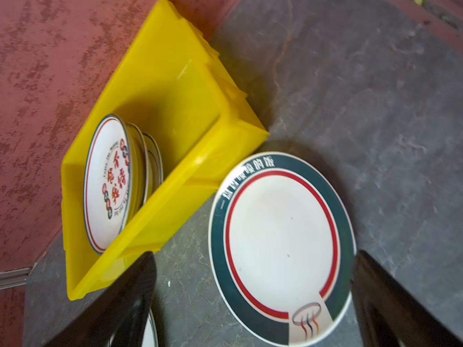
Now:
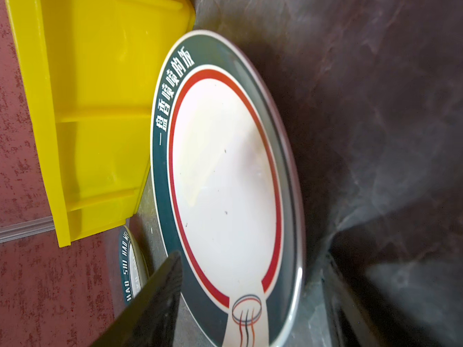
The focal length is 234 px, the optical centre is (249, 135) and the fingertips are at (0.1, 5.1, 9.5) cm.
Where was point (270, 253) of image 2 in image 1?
[327, 273]
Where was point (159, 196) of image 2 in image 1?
[214, 247]
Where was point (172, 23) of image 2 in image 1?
[257, 139]
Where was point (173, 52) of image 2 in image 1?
[258, 156]
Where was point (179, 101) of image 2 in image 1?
[249, 183]
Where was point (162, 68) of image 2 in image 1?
[243, 161]
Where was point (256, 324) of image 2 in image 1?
[318, 318]
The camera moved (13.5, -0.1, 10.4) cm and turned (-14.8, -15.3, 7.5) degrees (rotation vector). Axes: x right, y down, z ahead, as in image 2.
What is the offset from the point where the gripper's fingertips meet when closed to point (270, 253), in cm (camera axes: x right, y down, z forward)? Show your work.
In image 1: (327, 273)
Lens distortion: small
Without the rotation = (327, 273) rotated by (14.8, 15.3, -7.5) degrees = (406, 198)
Disparity in x = 406 - 270 = 136 px
Pixels from centre = 406 - 249 = 157 px
Depth = (focal length * move right - pixels from centre * move ahead) / disparity = (234 * 13.5 - 157 * 10.4) / 136 = (3159 - 1632.8) / 136 = 1526.2 / 136 = 11.2 cm
Right of the camera ≈ 1.0 cm
Down from the camera ≈ 5.3 cm
Offset = (right, down, depth) - fingertips = (1.0, 5.3, 11.2) - (0.1, 5.1, 9.5) = (0.9, 0.2, 1.7) cm
Would closing now pinch that exact spot? maybe
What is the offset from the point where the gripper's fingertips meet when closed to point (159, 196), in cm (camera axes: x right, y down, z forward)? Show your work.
In image 1: (214, 247)
Lens distortion: small
Without the rotation = (214, 247) rotated by (14.8, 15.3, -7.5) degrees = (287, 179)
Disparity in x = 287 - 159 = 128 px
Pixels from centre = 287 - 249 = 38 px
Depth = (focal length * move right - pixels from centre * move ahead) / disparity = (234 * 13.5 - 38 * 10.4) / 128 = (3159 - 395.2) / 128 = 2763.8 / 128 = 21.6 cm
Right of the camera ≈ -8.4 cm
Down from the camera ≈ 5.2 cm
Offset = (right, down, depth) - fingertips = (-8.4, 5.2, 21.6) - (0.1, 5.1, 9.5) = (-8.5, 0.1, 12.1) cm
Would closing now pinch that exact spot? no
